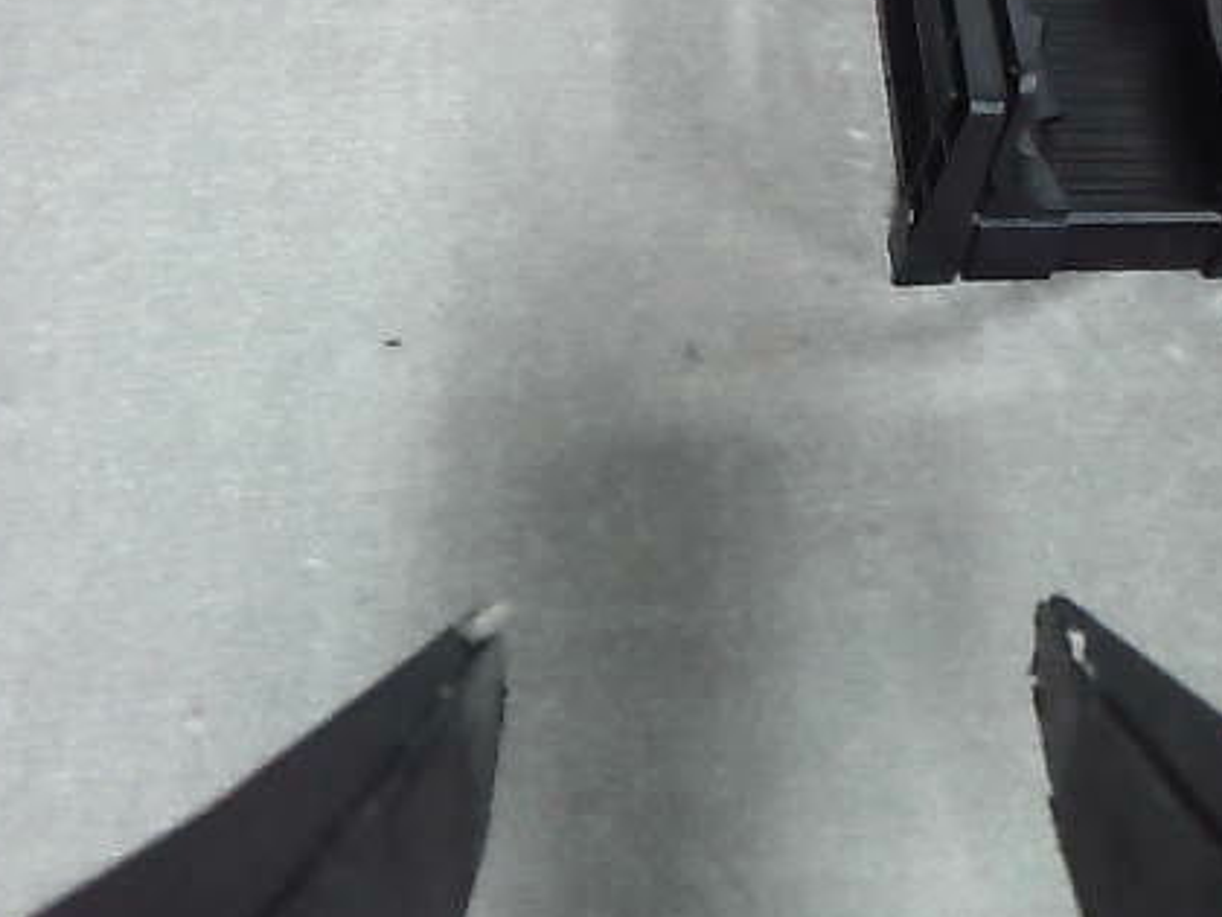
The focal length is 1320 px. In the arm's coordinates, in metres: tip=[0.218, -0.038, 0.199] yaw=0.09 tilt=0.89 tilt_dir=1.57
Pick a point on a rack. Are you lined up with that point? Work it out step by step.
Rack: at (1217, 68)
Spot straight below the gripper: (695, 900)
Gap right in the picture: about 0.137 m
Gap up in the picture: about 0.206 m
Picture right, in the arm's axes = (cos(yaw), sin(yaw)) = (cos(0.09), sin(0.09)) = (0.996, 0.090)
Picture up, in the arm's axes = (-sin(yaw), cos(yaw)) = (-0.090, 0.996)
Move = gap right * picture right + gap up * picture up = 0.137 * (0.996, 0.090) + 0.206 * (-0.090, 0.996) = (0.118, 0.218) m
Target = tip + move = (0.218, -0.038) + (0.118, 0.218) = (0.336, 0.180) m
Distance to move = sqrt(0.118^2 + 0.218^2) = 0.248 m
Lined up (within 0.02 m)? 0.248 >= 0.02, so no
